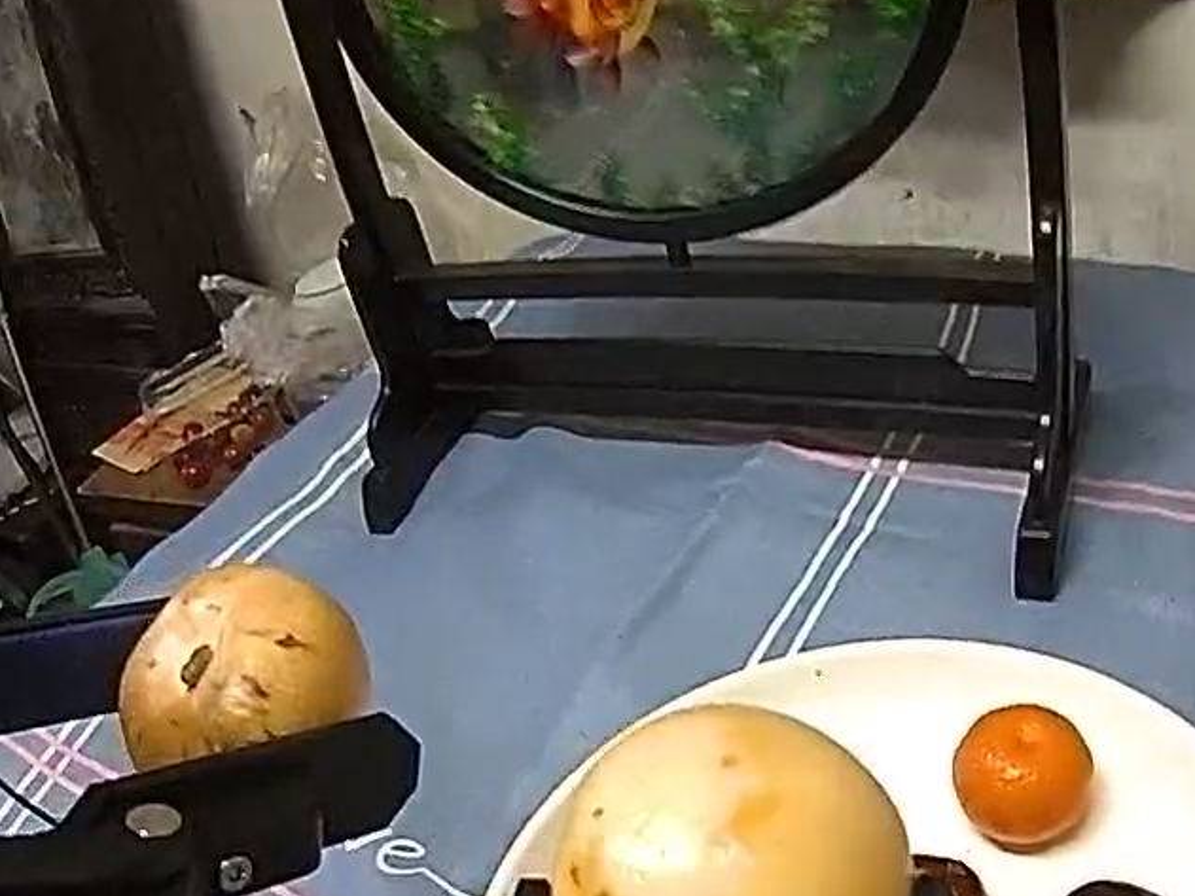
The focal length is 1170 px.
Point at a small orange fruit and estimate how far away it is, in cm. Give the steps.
Position in the image: (1023, 770)
Endpoints: (1021, 705), (1021, 849)
Size in pixels = 849 - 705 = 144 px
Actual size ≈ 4.6 cm
Distance from the camera = focal length · actual size / size in pixels = 1170 · 4.6 / 144 = 37.4 cm
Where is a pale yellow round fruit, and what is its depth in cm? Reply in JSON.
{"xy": [730, 881], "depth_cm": 10.1}
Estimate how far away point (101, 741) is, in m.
0.486
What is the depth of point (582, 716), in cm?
45.4
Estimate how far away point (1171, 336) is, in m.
0.571
